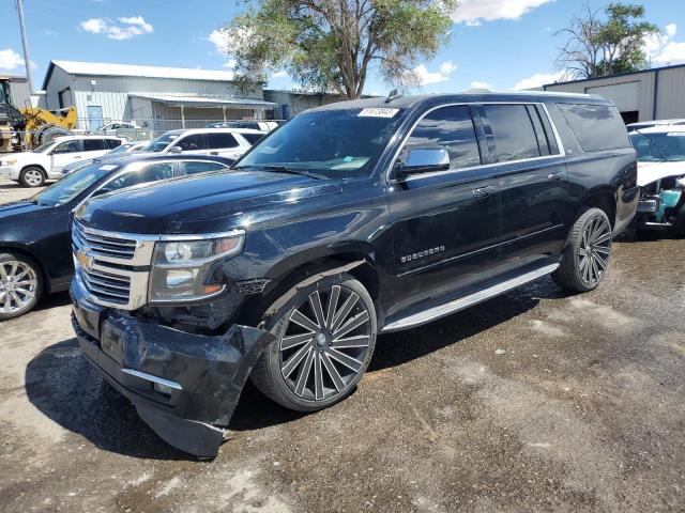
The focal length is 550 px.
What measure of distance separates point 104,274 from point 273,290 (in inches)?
39.7

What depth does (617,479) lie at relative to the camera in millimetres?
2791

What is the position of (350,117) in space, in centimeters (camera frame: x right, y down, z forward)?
(6, -110, 437)

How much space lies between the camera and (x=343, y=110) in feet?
14.9

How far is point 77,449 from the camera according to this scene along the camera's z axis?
3234 millimetres

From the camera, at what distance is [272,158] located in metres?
4.44

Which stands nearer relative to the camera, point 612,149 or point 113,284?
point 113,284

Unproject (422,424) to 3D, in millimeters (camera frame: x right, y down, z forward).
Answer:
(486, 1027, 3377)

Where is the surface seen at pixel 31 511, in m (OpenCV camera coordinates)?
(-1.51, 1.24, 2.70)

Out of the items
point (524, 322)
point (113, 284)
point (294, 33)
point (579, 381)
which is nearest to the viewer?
point (113, 284)

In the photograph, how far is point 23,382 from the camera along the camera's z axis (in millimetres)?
4203

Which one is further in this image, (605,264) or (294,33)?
(294,33)

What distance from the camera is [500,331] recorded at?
491cm

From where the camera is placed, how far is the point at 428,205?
3.95 meters

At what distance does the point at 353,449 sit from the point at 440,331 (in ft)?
6.56

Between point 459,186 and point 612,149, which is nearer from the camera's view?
point 459,186

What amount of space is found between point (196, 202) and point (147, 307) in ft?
2.15

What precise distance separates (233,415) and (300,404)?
471 millimetres

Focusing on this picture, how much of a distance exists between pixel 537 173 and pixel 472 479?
292 centimetres

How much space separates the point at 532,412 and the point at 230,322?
197 cm

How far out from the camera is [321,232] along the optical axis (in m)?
3.36

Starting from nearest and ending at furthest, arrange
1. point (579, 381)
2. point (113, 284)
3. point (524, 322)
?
point (113, 284) < point (579, 381) < point (524, 322)

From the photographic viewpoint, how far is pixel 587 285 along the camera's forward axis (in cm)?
577
